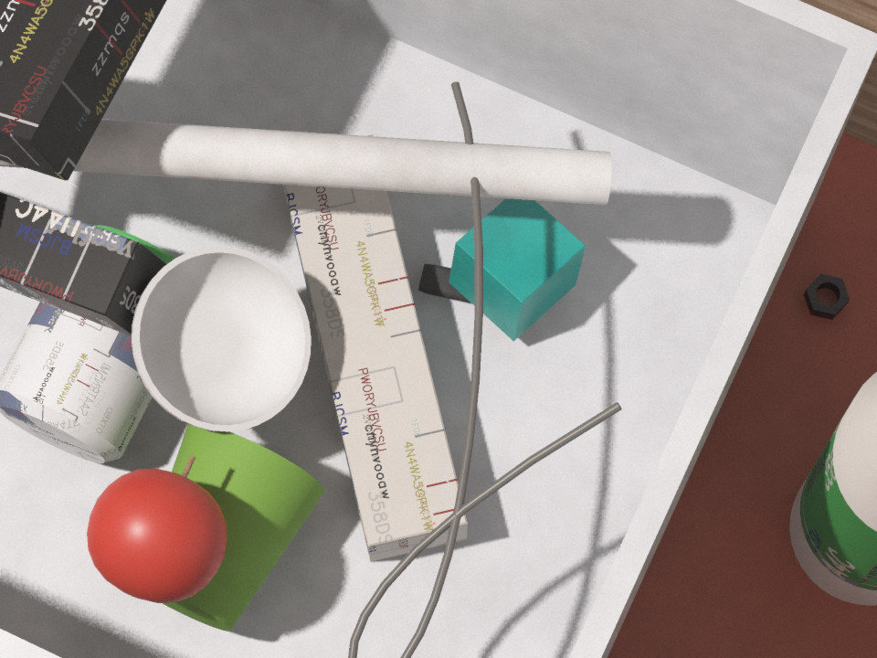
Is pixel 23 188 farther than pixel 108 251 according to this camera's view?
Yes

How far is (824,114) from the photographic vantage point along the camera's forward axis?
1132 mm

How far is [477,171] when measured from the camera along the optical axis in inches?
48.50

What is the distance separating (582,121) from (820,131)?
9.83 inches

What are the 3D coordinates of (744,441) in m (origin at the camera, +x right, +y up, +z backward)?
(0.152, -0.056, -1.319)

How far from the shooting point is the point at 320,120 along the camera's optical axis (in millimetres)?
1363

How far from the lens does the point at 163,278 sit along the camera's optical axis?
4.080 ft

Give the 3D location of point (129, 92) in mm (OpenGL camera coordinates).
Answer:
(-159, 122, -1367)

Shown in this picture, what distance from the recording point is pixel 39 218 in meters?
1.239

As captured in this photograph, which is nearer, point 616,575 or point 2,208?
point 616,575

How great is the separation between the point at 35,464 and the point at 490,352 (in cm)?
23.2

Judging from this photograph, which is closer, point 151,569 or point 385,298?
point 151,569

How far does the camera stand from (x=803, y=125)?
1240 millimetres

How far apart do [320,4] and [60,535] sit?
0.306 metres

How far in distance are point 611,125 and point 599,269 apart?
0.243 ft

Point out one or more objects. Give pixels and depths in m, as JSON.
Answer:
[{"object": "block", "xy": [518, 264], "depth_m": 1.285}, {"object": "box", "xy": [375, 366], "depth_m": 1.286}]

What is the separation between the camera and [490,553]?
1.301m

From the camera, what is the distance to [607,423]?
1319mm
